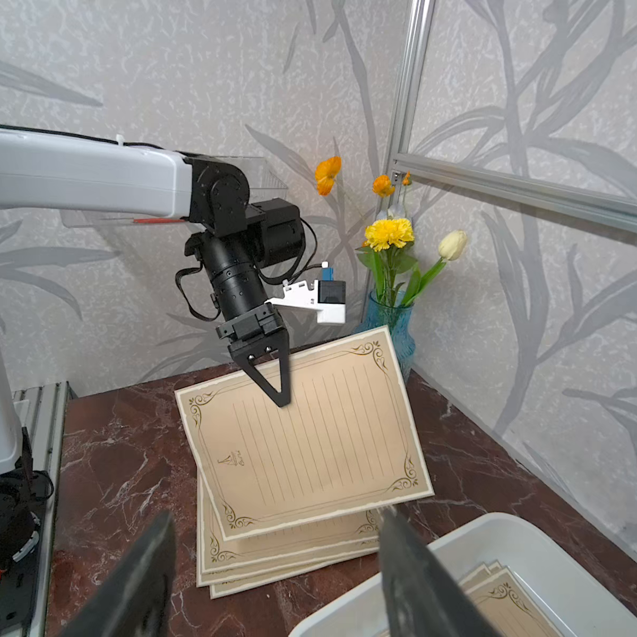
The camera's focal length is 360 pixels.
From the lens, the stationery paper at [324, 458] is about 41.2 centimeters away.
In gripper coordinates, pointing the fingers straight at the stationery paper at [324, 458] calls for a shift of 5.3 centimeters to the right and 22.9 centimeters down.
